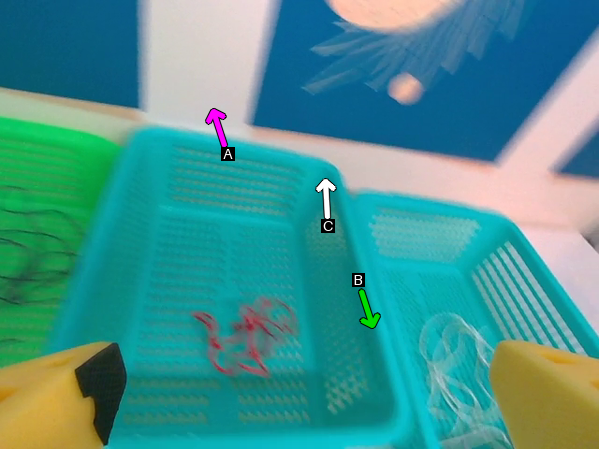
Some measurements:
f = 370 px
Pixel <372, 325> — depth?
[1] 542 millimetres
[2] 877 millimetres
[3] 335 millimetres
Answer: 3
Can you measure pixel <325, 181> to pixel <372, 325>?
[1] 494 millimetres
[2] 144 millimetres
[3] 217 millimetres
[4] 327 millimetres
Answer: 3
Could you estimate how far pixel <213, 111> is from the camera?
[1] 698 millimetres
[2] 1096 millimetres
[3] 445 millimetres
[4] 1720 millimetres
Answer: 3
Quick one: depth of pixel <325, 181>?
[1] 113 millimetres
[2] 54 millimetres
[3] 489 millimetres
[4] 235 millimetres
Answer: 3
